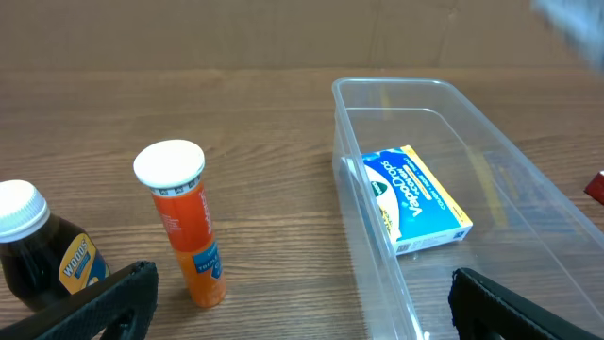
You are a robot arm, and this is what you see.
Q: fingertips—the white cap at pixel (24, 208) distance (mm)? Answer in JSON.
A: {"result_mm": 160}
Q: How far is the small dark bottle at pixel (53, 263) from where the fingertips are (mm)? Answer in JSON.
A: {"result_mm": 170}
